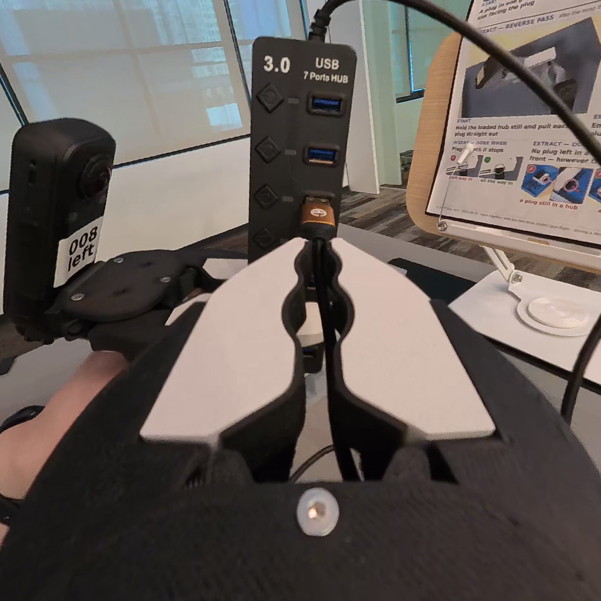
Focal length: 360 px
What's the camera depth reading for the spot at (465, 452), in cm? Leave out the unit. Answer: 6.3
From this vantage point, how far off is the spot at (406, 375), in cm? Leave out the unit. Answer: 7.6
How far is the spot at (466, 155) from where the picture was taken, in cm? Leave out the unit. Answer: 36.7
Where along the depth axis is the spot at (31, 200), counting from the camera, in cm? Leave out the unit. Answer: 16.4
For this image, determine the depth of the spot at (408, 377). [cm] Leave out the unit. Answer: 7.6
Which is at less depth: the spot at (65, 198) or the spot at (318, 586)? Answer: spot at (318, 586)
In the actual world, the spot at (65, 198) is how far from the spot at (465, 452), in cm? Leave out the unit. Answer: 18.6
